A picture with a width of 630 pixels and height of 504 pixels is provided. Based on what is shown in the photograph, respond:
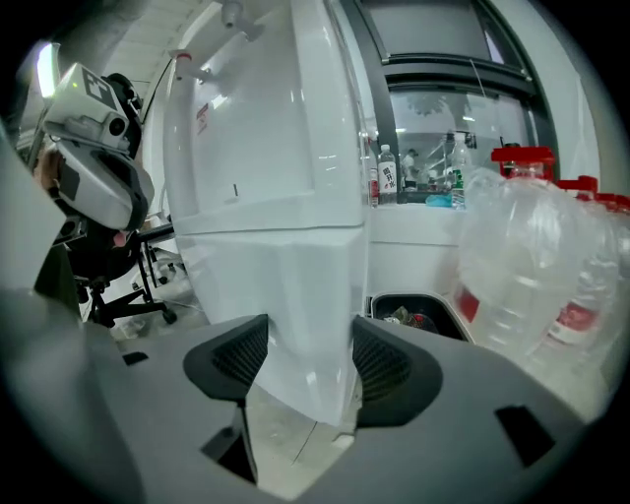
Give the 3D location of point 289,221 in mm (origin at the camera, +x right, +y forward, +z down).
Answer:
(-14, 98, -16)

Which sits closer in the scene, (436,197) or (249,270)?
(249,270)

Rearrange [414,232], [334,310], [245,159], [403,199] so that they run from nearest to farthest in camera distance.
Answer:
[334,310] → [245,159] → [414,232] → [403,199]

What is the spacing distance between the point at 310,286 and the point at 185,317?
0.82 meters

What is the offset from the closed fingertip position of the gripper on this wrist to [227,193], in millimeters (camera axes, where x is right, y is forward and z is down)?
(-93, 54, -117)

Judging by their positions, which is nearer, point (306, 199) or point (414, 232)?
point (306, 199)

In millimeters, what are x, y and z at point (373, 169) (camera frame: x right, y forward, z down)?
(218, 454, -264)

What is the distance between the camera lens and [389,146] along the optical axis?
46.5 cm

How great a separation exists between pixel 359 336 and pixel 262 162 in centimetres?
16.0

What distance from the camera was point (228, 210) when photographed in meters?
0.12

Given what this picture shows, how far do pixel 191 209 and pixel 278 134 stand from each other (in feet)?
0.62

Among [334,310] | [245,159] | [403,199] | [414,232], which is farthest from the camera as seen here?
[403,199]

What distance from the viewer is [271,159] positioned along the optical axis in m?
0.12

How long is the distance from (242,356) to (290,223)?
0.08 m

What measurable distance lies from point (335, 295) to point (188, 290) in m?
1.09

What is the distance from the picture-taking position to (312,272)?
0.07 m

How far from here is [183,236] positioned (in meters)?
0.17

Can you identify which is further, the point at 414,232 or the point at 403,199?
the point at 403,199

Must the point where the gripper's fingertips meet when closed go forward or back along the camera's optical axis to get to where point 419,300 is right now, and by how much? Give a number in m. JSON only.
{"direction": "forward", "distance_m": 0.190}

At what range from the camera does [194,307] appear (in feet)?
2.02

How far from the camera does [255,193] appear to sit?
14.1 centimetres

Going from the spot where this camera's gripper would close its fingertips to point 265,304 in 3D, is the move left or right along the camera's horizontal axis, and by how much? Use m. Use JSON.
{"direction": "left", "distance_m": 0.024}

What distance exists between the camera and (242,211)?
11.4 centimetres

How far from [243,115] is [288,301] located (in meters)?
0.18

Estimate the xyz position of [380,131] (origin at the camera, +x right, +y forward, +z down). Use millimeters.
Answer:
(281, 471, -459)

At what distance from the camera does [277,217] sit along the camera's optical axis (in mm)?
102

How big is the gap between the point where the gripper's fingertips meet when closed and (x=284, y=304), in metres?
0.03
